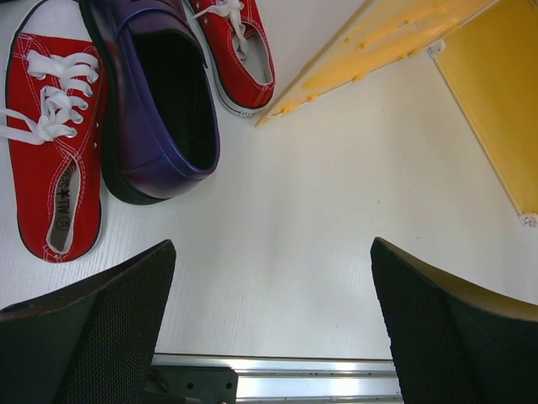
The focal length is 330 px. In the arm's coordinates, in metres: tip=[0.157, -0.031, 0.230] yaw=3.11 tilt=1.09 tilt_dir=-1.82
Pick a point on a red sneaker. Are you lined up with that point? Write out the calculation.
Red sneaker: at (230, 23)
Where the gripper would land if lowered vertically: (193, 252)
Gap right in the image ≈ 0.021 m
Gap up in the image ≈ 0.243 m
Image right, in the arm's axes = (cos(yaw), sin(yaw)) = (cos(3.11), sin(3.11)) = (-1.000, 0.032)
Image up, in the arm's axes = (-sin(yaw), cos(yaw)) = (-0.032, -1.000)
Move = gap right · image right + gap up · image up = 0.021 · (-1.000, 0.032) + 0.243 · (-0.032, -1.000) = (-0.029, -0.242) m
Target = tip + move = (0.157, -0.031) + (-0.029, -0.242) = (0.128, -0.273) m
Distance to move = √((-0.029)² + (-0.242)²) = 0.244 m
Lined up (within 0.02 m)? 0.244 ≥ 0.02, so no
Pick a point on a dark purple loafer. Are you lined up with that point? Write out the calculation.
Dark purple loafer: at (161, 142)
Where the gripper would land if lowered vertically: (193, 252)
Gap right in the image ≈ -0.044 m
Gap up in the image ≈ 0.084 m
Image right, in the arm's axes = (cos(yaw), sin(yaw)) = (cos(3.11), sin(3.11)) = (-1.000, 0.032)
Image up, in the arm's axes = (-sin(yaw), cos(yaw)) = (-0.032, -1.000)
Move = gap right · image right + gap up · image up = -0.044 · (-1.000, 0.032) + 0.084 · (-0.032, -1.000) = (0.041, -0.085) m
Target = tip + move = (0.157, -0.031) + (0.041, -0.085) = (0.198, -0.116) m
Distance to move = √(0.041² + (-0.085)²) = 0.094 m
Lined up (within 0.02 m)? 0.094 ≥ 0.02, so no
